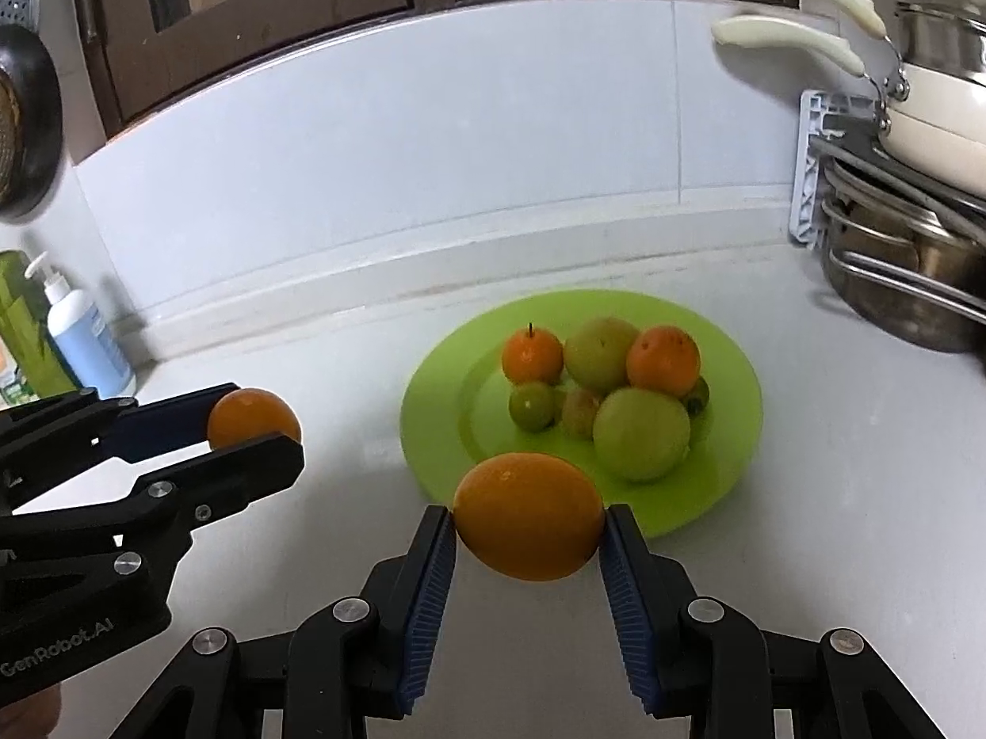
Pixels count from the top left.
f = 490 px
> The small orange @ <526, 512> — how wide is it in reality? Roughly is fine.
0.04m
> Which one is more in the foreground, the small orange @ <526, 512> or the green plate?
the small orange
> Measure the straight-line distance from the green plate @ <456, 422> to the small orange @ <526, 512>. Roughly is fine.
0.20m
